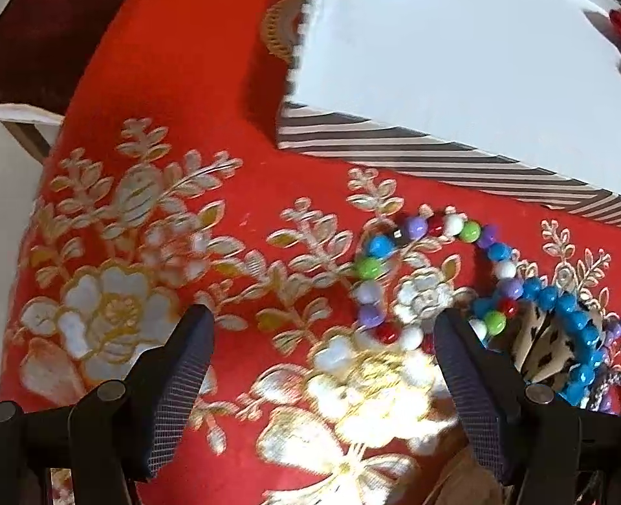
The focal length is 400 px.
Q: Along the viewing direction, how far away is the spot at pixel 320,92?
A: 169 mm
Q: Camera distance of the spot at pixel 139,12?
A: 172 mm
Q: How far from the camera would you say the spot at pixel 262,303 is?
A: 151 mm
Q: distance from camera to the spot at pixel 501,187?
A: 164 mm
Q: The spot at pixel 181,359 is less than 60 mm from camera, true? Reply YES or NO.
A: NO
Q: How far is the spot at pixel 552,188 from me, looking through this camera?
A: 152 mm
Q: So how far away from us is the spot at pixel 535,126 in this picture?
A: 189 mm
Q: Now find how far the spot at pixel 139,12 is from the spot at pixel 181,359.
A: 183 mm
